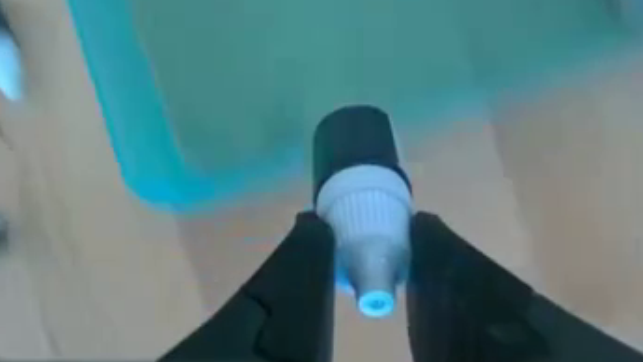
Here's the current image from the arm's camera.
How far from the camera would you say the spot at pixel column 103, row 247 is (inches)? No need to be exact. About 10 in from the camera.
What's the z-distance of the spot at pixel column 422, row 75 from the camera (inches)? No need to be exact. Depth: 10 in.
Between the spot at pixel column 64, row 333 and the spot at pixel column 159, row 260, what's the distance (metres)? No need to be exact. Best guess: 0.05 m.
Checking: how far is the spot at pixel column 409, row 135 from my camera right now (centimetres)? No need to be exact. 26 cm or so.
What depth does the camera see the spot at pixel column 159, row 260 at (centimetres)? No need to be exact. 26 cm from the camera.
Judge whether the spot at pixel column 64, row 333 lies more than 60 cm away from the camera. no
